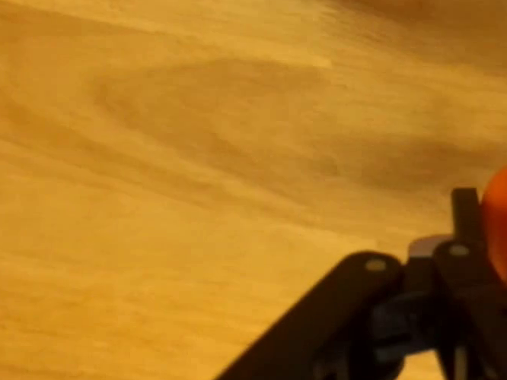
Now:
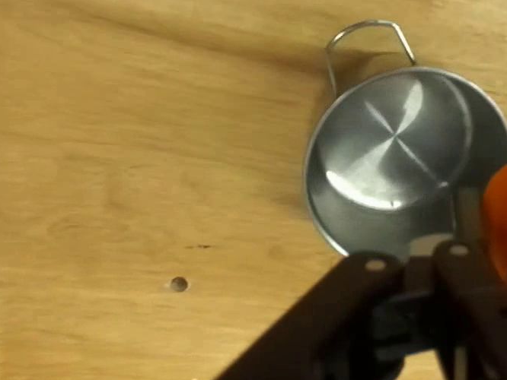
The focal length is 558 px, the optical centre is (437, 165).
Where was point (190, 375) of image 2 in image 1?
out of view
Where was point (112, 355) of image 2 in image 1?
hidden
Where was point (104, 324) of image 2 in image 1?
hidden
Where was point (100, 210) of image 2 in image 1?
hidden
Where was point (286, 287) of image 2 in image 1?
out of view
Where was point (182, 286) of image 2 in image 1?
out of view
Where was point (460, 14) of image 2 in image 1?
out of view
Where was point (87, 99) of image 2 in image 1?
out of view
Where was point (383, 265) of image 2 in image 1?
on the gripper
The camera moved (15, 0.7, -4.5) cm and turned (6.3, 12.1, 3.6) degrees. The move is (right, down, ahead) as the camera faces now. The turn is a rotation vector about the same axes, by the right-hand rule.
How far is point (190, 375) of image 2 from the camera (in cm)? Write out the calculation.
Same point in image 1: out of view, so can't triangulate
Depth ≈ 32.6 cm
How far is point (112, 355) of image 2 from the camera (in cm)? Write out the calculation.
Same point in image 1: hidden, so can't triangulate
Depth ≈ 31.2 cm
